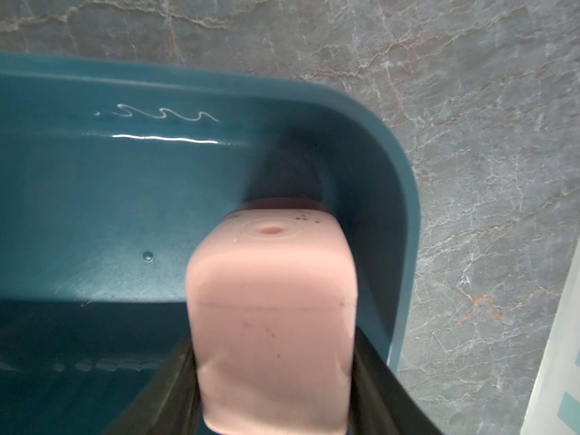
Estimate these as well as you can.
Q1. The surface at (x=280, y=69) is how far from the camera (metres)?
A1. 0.133

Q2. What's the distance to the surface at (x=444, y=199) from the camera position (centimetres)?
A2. 17.1

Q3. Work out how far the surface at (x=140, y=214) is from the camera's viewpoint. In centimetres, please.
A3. 13.6

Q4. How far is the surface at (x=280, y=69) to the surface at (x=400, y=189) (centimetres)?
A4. 9.1

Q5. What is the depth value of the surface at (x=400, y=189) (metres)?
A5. 0.090

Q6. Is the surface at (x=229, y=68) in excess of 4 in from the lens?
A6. Yes.

